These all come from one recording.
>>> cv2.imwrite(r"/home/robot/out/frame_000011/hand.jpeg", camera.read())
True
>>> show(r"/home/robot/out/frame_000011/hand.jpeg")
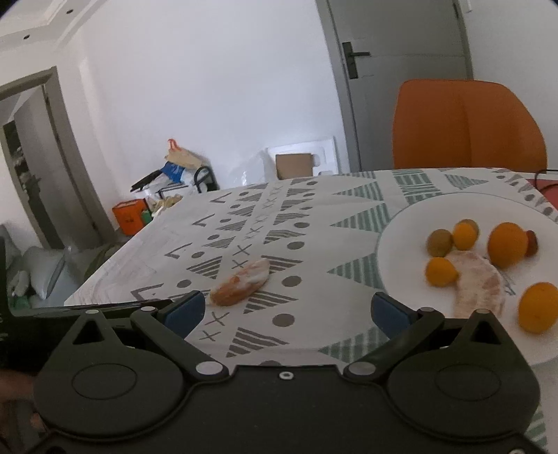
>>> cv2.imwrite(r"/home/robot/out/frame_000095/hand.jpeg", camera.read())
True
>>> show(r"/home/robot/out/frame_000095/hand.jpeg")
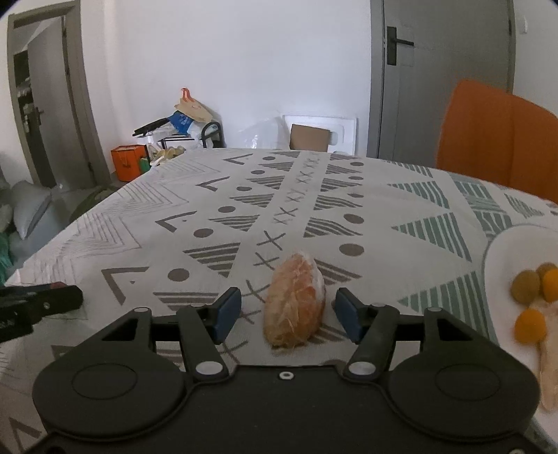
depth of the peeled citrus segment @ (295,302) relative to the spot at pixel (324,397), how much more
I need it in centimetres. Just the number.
9.1
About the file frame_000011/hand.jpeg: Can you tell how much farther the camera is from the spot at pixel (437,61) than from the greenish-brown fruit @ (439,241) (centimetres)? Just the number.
90.8
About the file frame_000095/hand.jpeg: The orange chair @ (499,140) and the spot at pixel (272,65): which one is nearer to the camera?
orange chair @ (499,140)
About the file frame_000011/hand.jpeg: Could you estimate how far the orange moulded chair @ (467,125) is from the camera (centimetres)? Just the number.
54.6
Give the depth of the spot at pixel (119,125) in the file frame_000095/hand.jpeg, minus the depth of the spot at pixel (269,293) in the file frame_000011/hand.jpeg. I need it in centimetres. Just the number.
176.8
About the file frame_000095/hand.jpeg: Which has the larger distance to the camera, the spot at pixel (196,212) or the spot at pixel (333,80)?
spot at pixel (333,80)
